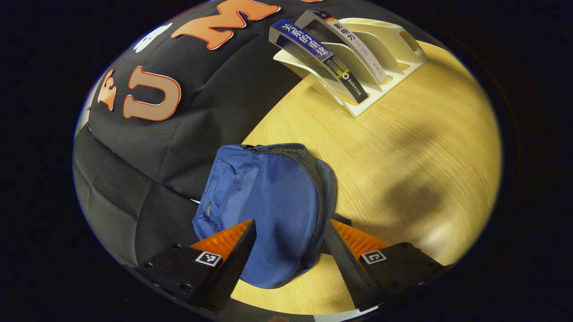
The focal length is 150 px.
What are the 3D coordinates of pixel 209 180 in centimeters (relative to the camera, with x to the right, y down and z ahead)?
(-24.2, 5.8, 40.3)

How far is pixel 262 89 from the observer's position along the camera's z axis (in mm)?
533

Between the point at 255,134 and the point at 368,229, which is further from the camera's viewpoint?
the point at 255,134

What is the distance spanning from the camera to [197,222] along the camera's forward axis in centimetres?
32.2

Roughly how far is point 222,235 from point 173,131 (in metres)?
0.70

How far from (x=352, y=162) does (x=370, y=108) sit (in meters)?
0.13

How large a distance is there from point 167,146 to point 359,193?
0.83 m

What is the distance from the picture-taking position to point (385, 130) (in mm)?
199

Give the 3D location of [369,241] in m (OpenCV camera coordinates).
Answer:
(0.066, 0.070, 0.085)

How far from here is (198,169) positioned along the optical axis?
2.390 feet

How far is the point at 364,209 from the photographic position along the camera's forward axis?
0.566 ft

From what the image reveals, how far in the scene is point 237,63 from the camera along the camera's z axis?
15.79 inches

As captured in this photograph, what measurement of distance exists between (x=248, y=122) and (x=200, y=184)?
1.742 feet

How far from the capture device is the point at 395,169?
0.16 m

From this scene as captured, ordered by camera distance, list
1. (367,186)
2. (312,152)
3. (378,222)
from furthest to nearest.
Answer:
(312,152)
(367,186)
(378,222)

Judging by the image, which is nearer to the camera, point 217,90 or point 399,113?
point 399,113

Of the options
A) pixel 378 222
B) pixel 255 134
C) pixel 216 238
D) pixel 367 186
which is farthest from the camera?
pixel 255 134

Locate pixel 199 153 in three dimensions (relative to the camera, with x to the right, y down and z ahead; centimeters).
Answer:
(-47.1, -7.0, 67.5)

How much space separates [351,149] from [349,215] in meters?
0.13

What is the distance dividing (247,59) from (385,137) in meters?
0.56

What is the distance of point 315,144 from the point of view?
31.2 centimetres

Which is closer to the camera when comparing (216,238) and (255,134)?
(216,238)

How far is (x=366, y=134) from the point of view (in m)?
0.23
